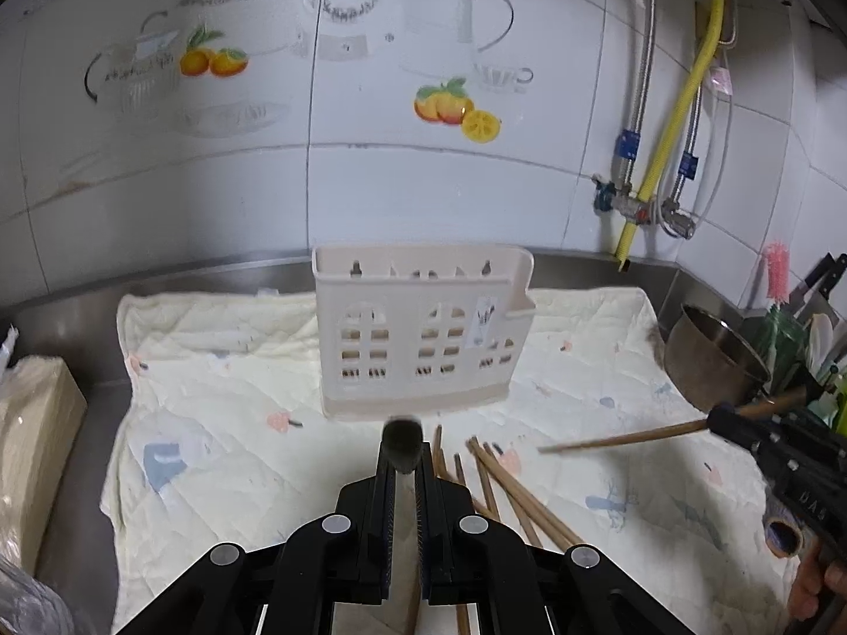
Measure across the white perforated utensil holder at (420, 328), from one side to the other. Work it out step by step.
Actual size: about 14.3 cm
Opposite edges: (423, 245), (424, 411)
Apparent size = sqrt((424 - 423)^2 + (411 - 245)^2) = 166 px
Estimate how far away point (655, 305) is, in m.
0.526
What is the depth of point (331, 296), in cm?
23.3
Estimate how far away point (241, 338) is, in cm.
31.3
